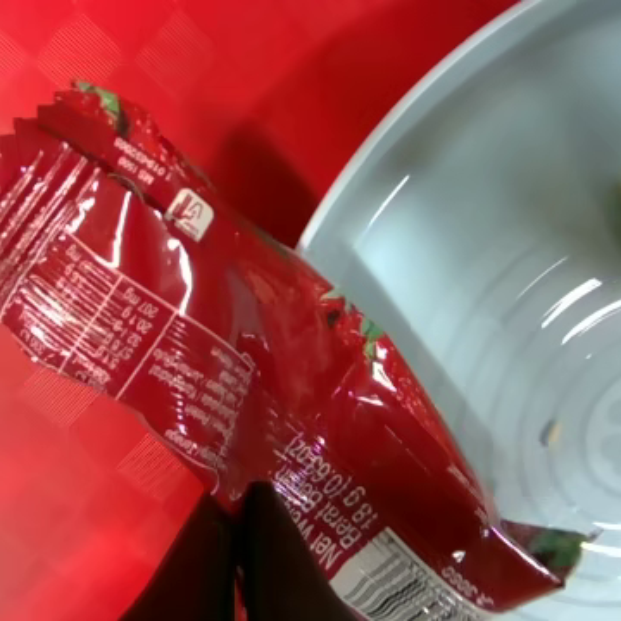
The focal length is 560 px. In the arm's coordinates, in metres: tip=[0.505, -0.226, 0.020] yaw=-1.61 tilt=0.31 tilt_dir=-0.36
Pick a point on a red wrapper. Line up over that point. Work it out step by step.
Red wrapper: at (147, 294)
Going straight down, the gripper lands at: (232, 465)
Error right in the image ≈ -0.014 m
Error up in the image ≈ 0.037 m
Image right, in the arm's axes = (cos(yaw), sin(yaw)) = (cos(-1.61), sin(-1.61)) = (-0.039, -0.999)
Image up, in the arm's axes = (-sin(yaw), cos(yaw)) = (0.999, -0.039)
Move = error right × image right + error up × image up = -0.014 × (-0.039, -0.999) + 0.037 × (0.999, -0.039) = (0.038, 0.013) m
New position = tip + move = (0.505, -0.226) + (0.038, 0.013) = (0.543, -0.213) m
Length of the move = √(0.038² + 0.013²) = 0.040 m
Lined up before moving (within 0.02 m)? 0.040 ≥ 0.02, so no
